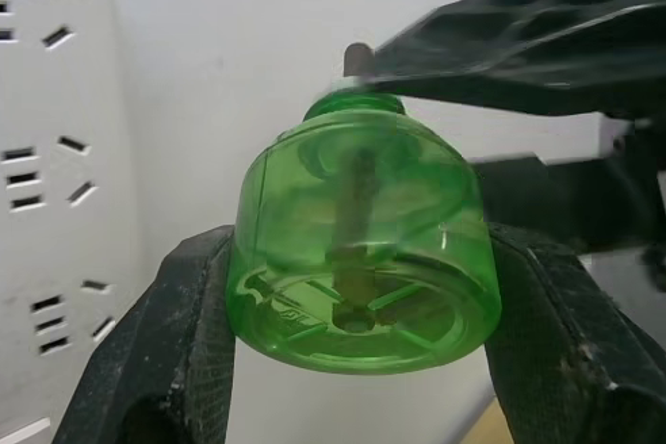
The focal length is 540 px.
(1) What's the camera's distance to the green bottle?
Solution: around 7.1 centimetres
(2) Let's figure out how wide the green bottle is.
Solution: around 3.8 centimetres
